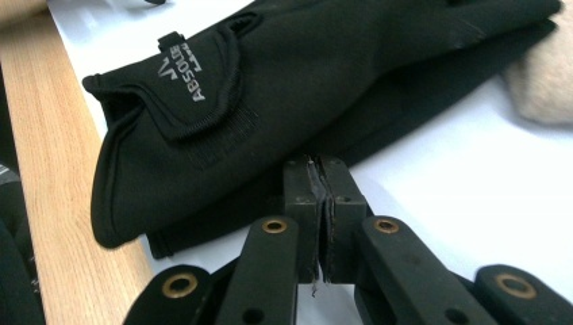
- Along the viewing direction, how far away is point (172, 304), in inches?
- roughly 2 in
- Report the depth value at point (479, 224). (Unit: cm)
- roughly 10 cm
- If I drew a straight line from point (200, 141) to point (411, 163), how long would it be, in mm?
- roughly 81 mm
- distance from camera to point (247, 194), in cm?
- roughly 10 cm
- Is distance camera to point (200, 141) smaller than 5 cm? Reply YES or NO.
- NO
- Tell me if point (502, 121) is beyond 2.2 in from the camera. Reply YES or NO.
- YES
